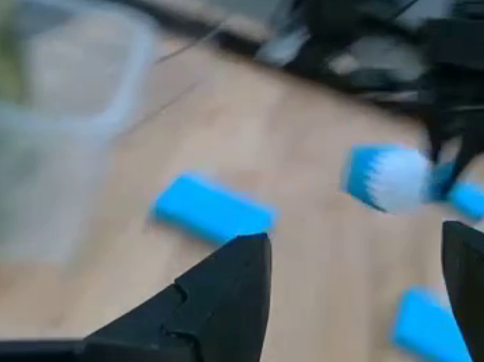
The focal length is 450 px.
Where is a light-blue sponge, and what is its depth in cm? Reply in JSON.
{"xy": [196, 204], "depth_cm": 42.7}
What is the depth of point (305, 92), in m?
0.72
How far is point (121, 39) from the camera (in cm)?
39.6
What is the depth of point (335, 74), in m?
0.76
